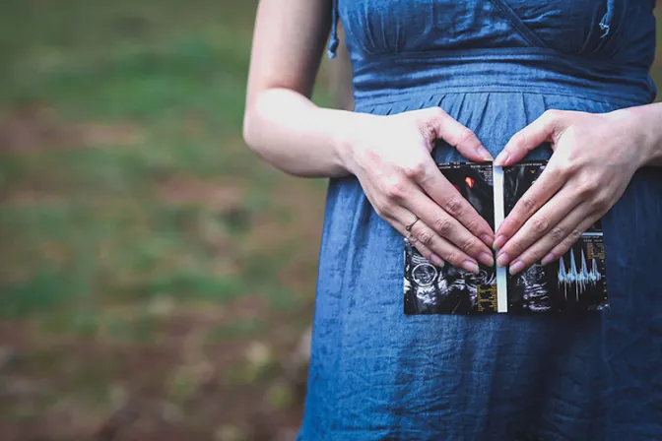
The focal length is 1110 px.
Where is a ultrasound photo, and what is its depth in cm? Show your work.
Position in the image: (506, 288)
Edge pixels: (404, 249), (603, 271)
Span in pixels = √((603 - 404)² + (271 - 249)²) = 200 px
Actual span ≈ 16.5 cm
Distance from the camera = focal length · actual span / span in pixels = 1110 · 16.5 / 200 = 91.6 cm
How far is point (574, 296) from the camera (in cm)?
91.1
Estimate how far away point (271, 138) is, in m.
1.030
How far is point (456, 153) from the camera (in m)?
0.933
